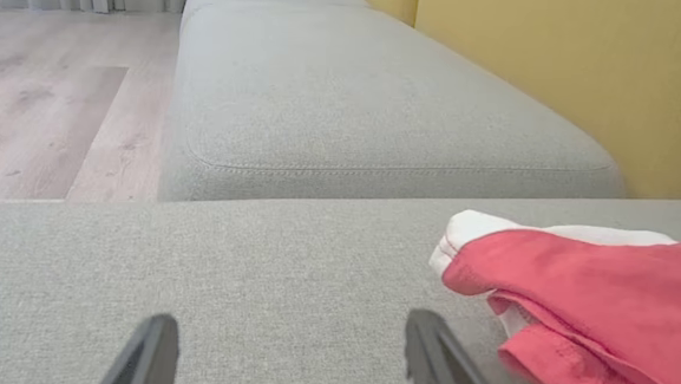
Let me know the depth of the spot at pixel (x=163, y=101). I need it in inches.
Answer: 77.8in
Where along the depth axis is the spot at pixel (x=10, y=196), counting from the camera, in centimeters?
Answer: 122.7cm
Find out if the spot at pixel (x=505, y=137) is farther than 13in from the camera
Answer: yes
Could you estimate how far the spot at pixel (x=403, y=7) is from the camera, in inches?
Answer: 69.7in
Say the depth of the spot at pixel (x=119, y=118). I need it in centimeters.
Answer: 177.3cm
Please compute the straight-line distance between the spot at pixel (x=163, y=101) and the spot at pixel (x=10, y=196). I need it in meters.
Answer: 0.822m
